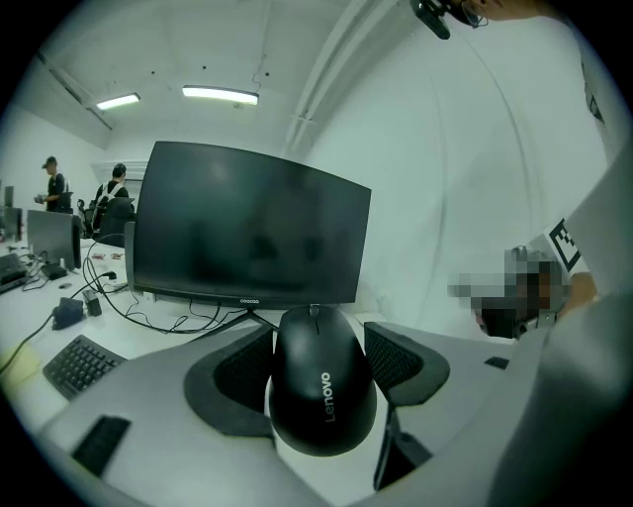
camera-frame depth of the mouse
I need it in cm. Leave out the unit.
5.8

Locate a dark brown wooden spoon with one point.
not in this picture

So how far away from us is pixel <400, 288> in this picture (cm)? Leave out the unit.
55.9

